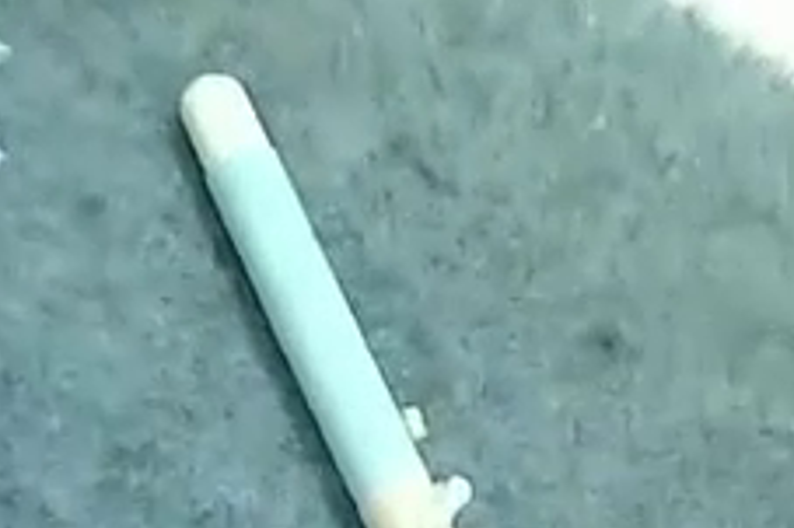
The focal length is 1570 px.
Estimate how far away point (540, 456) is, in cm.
25.1
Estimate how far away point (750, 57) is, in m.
0.273
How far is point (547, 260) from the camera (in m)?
0.259
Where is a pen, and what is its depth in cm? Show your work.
Pixel: (330, 368)
Edge pixels: (363, 523), (464, 476)
Size in the image = √((464 - 363)² + (523 - 476)²) = 111 px
Physical size ≈ 1.8 cm
Depth = focal length × physical size / size in the image = 1570 × 1.8 / 111 = 25.5 cm
